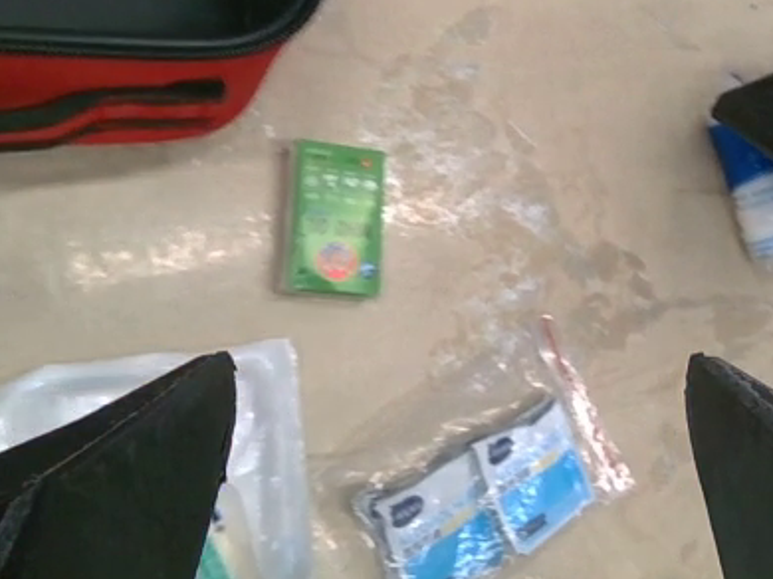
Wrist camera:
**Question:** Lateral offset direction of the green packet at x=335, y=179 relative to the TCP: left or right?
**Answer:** I'm going with left.

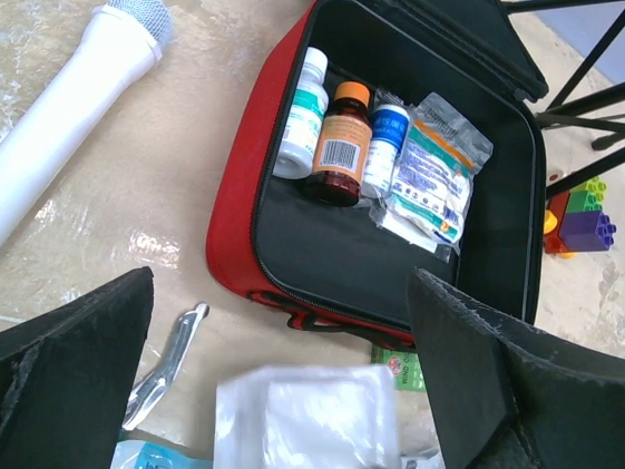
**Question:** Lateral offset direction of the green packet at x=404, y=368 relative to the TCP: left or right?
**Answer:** I'm going with right.

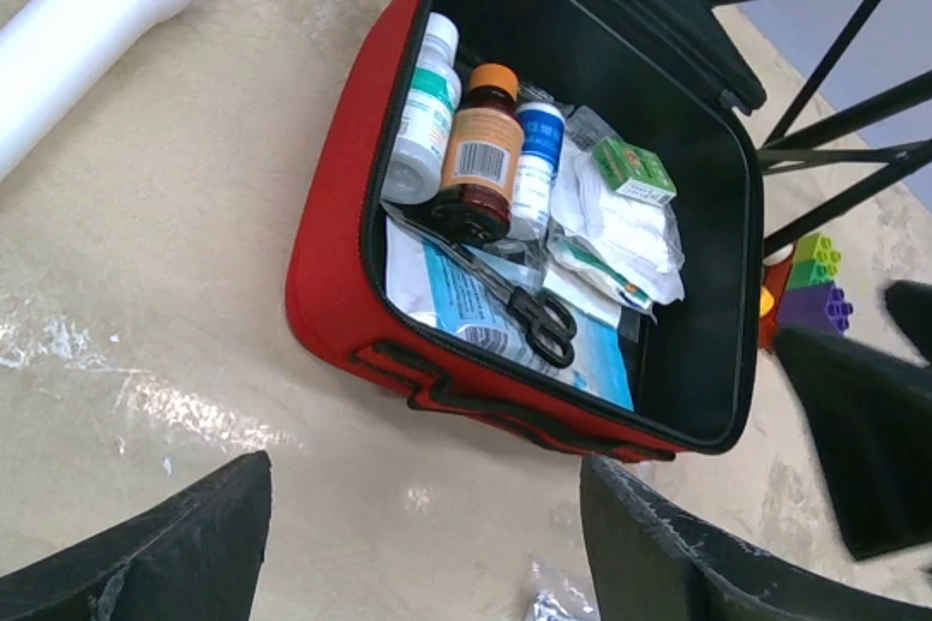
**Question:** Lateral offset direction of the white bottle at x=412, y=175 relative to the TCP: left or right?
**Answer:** I'm going with left.

